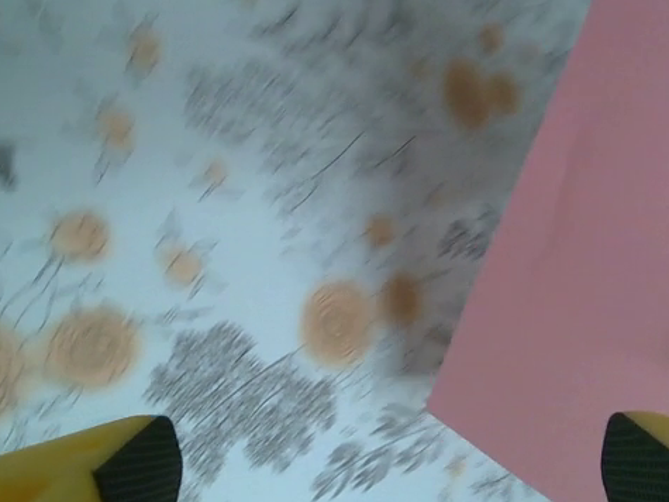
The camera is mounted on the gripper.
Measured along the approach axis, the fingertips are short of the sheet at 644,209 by 0.103 metres.
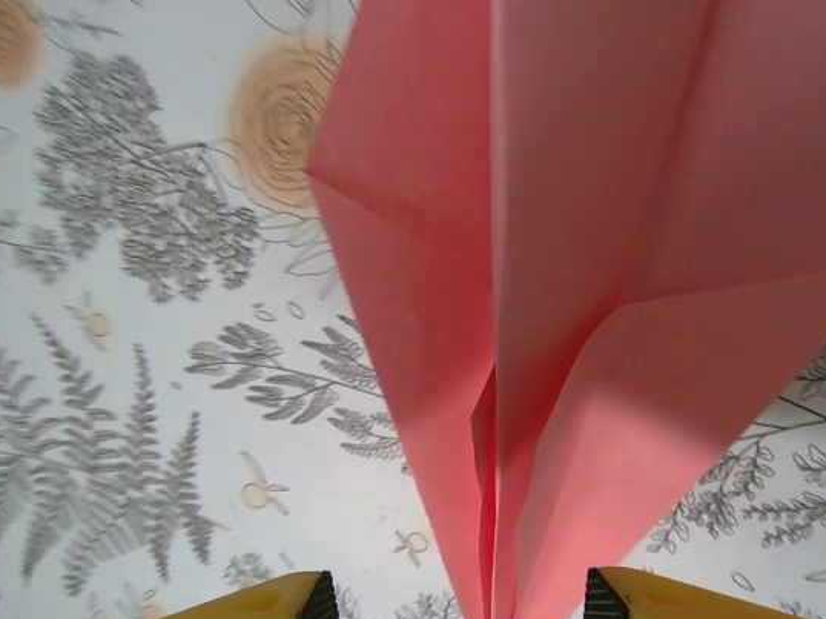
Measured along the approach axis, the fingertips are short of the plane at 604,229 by 0.041 metres.
